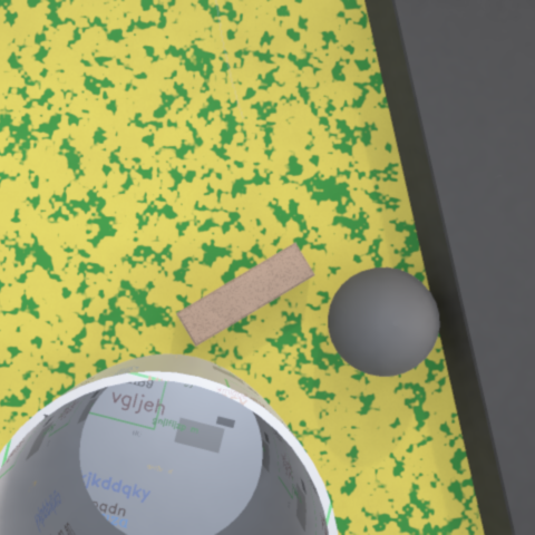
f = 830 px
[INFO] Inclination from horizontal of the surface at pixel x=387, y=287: 40 degrees
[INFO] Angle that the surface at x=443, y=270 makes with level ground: 90 degrees
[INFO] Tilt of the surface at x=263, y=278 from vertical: 90 degrees
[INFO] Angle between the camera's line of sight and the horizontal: 85 degrees
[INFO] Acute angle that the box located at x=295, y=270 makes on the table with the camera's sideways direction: 31 degrees
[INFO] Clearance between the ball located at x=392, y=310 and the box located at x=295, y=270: 0.011 meters
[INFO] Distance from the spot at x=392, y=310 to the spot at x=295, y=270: 0.044 meters
